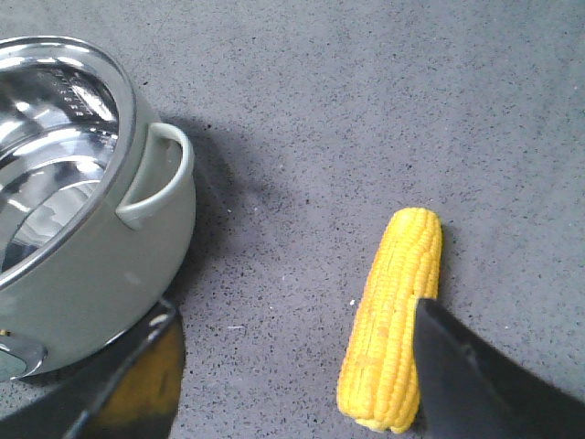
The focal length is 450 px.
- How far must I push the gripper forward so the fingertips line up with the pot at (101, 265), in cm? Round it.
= 16
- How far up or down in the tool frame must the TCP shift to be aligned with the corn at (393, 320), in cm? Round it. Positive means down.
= 10
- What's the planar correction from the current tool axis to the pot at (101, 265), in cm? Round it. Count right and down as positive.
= -12, 6
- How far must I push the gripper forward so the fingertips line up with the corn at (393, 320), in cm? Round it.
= 15
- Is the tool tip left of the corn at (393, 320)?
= Yes
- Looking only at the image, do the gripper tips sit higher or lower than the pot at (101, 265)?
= Lower
